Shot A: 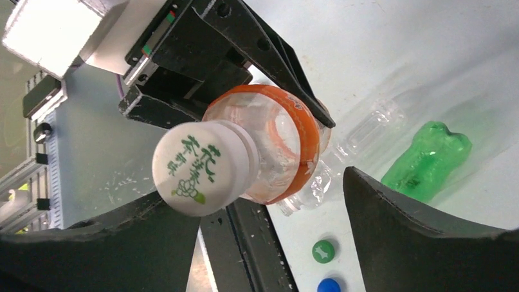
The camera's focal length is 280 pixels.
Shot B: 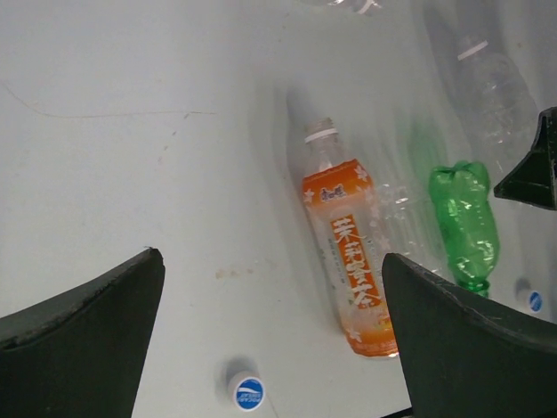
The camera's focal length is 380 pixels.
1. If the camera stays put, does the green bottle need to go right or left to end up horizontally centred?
Left.
